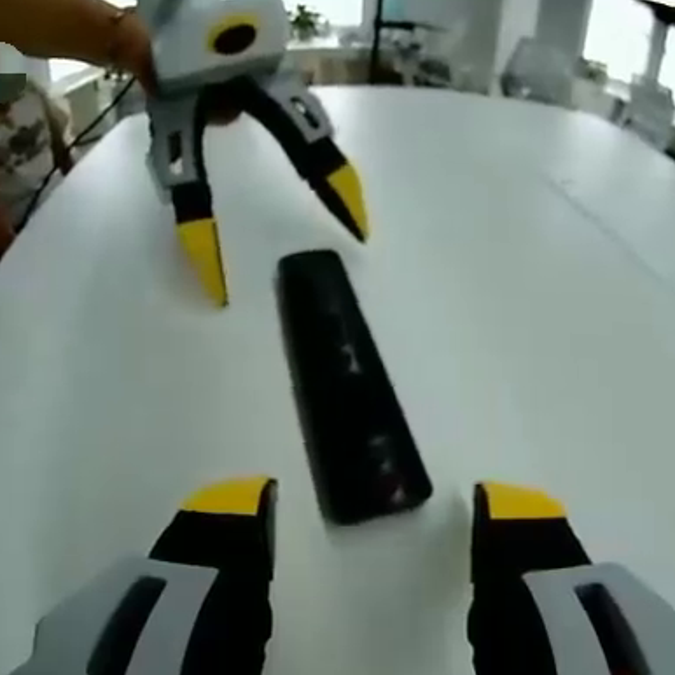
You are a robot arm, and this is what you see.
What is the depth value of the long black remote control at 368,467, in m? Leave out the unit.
0.13
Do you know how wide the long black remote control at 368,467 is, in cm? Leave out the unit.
4
